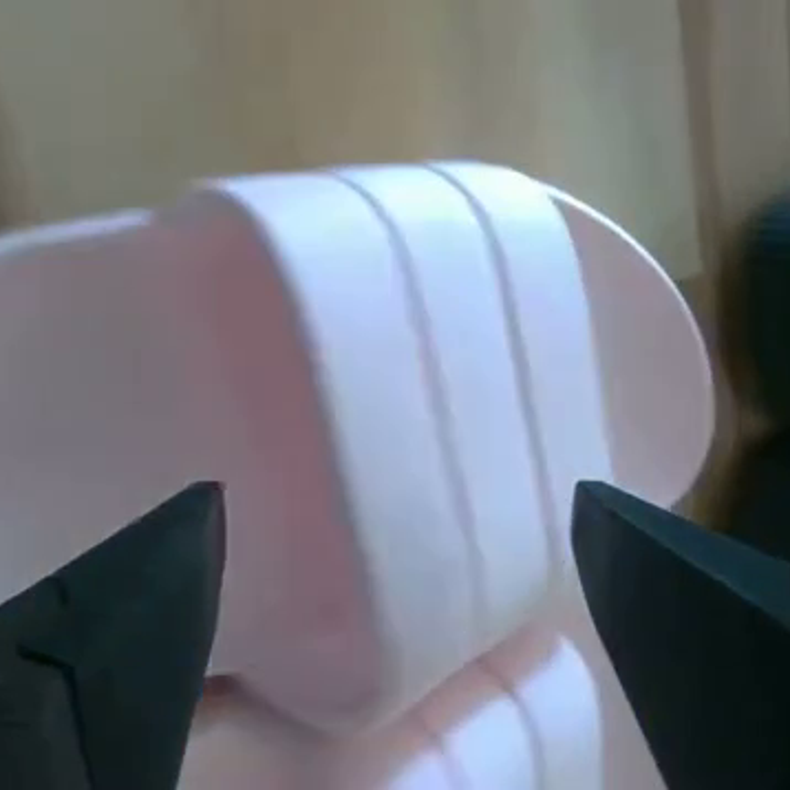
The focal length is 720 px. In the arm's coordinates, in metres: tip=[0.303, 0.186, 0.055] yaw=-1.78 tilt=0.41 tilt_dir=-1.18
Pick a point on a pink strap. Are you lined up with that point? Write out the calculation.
Pink strap: pixel (418, 393)
Going straight down, the gripper lands at: (299, 435)
Gap right in the picture ≈ 0.009 m
Gap up in the picture ≈ 0.016 m
Picture right, in the arm's axes = (cos(yaw), sin(yaw)) = (cos(-1.78), sin(-1.78)) = (-0.208, -0.978)
Picture up, in the arm's axes = (-sin(yaw), cos(yaw)) = (0.978, -0.208)
Move = gap right × picture right + gap up × picture up = 0.009 × (-0.208, -0.978) + 0.016 × (0.978, -0.208) = (0.014, -0.012) m
Goal = tip + move = (0.303, 0.186) + (0.014, -0.012) = (0.317, 0.174) m
Distance to move = √(0.014² + (-0.012)²) = 0.018 m
Lined up (within 0.02 m)? 0.018 < 0.02, so yes
